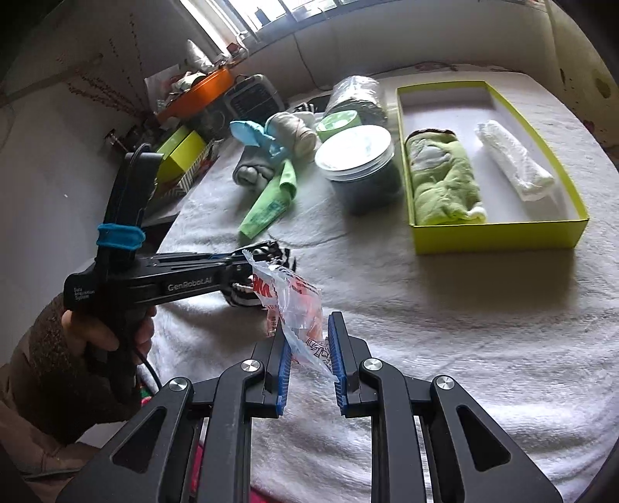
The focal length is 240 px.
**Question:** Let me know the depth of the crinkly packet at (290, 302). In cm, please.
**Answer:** 10.5 cm

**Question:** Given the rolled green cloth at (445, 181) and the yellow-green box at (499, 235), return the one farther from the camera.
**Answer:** the rolled green cloth

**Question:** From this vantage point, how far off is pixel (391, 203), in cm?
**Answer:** 20.6 cm

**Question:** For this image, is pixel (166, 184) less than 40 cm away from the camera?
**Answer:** no

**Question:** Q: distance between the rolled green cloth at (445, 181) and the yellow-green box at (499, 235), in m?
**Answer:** 0.057 m

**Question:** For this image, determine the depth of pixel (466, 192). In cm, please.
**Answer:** 13.6 cm

